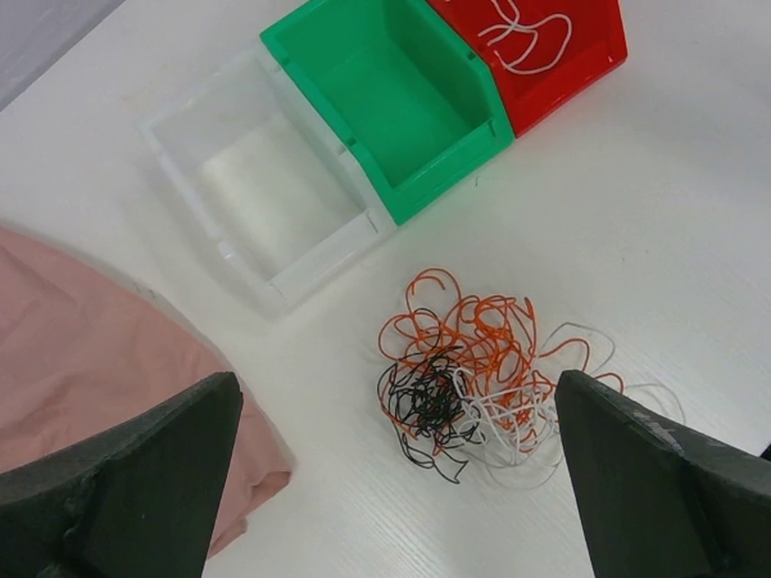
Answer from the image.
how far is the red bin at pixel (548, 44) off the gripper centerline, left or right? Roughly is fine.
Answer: Right: 5 inches
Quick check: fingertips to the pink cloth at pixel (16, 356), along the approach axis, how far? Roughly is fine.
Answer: 7 inches
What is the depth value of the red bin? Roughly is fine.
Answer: 19 inches
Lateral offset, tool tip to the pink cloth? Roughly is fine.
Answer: Left: 12 inches
